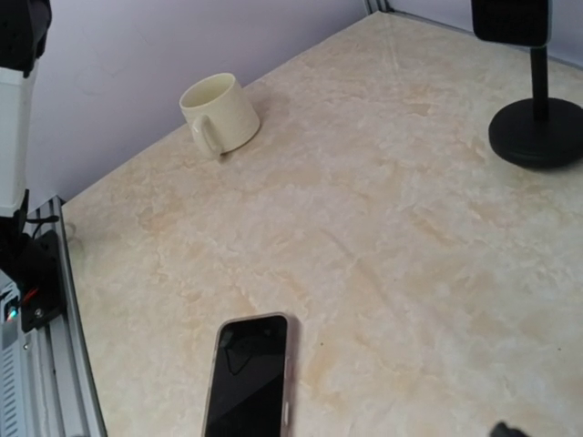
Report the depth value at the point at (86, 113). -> Approximately 29.8 inches.
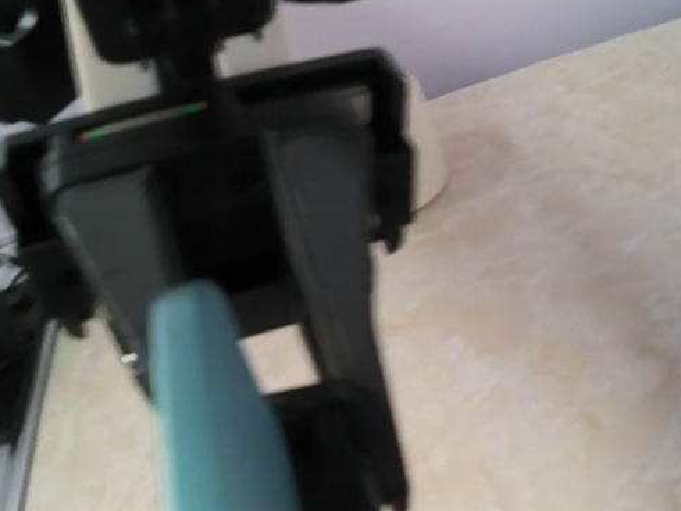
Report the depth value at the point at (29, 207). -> Approximately 6.3 inches.
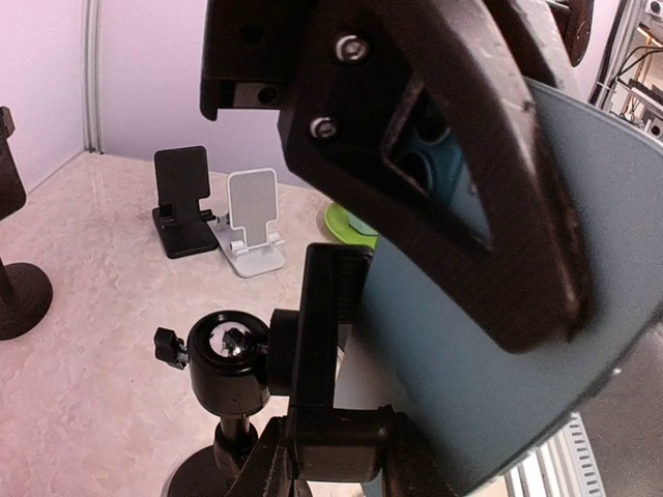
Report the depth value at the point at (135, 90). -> Approximately 24.2 inches.
